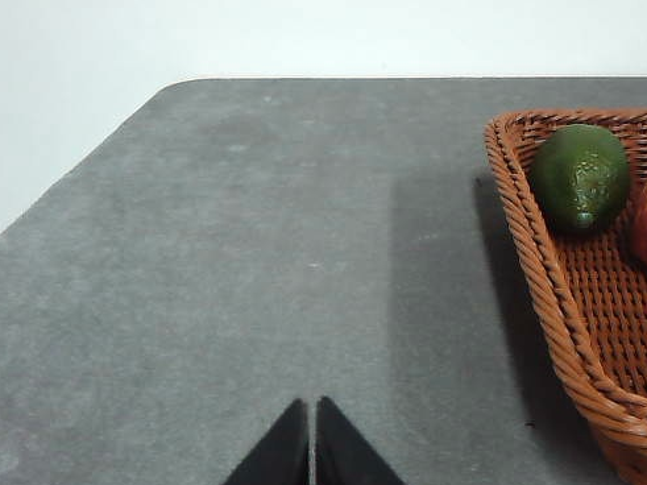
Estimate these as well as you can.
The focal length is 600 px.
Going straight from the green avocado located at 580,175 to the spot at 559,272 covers 11 cm.
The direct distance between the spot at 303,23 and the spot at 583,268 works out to 46 cm.
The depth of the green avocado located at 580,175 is 35 cm.
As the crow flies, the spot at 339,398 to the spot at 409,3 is 51 cm.
